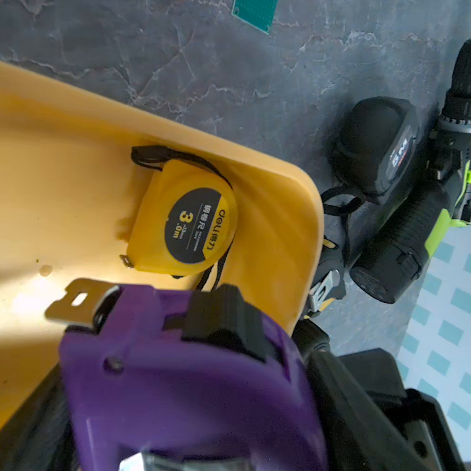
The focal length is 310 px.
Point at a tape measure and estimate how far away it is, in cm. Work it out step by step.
Position in the image: (184, 225)
Edges: (139, 208), (236, 217)
Span in the image = sqrt((236 - 139)^2 + (217 - 208)^2) = 97 px
Actual span ≈ 5.5 cm
Distance = focal length * actual span / span in the image = 310 * 5.5 / 97 = 17.6 cm
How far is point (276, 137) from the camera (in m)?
0.218
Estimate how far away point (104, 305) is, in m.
0.085
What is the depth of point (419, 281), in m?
0.496
